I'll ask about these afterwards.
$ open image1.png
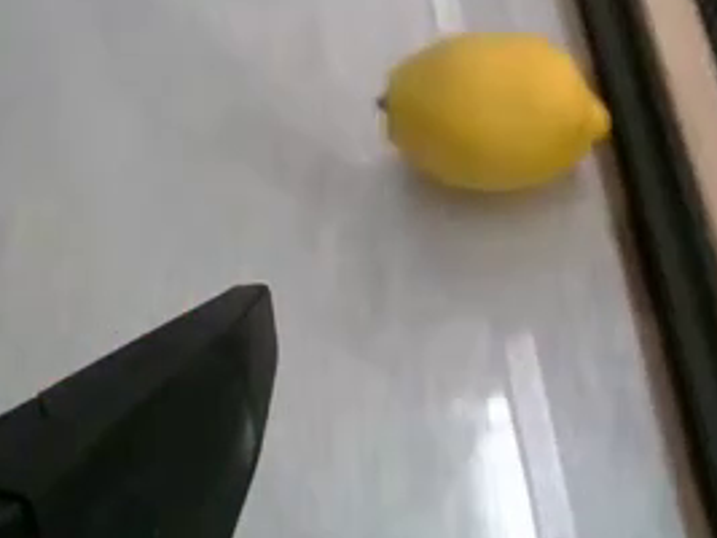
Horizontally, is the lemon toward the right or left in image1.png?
right
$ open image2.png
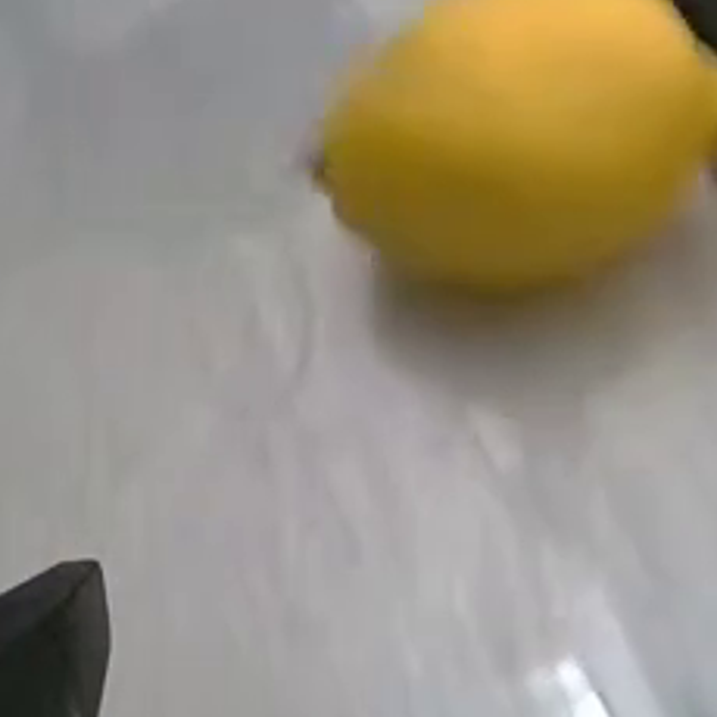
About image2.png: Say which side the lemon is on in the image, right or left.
right
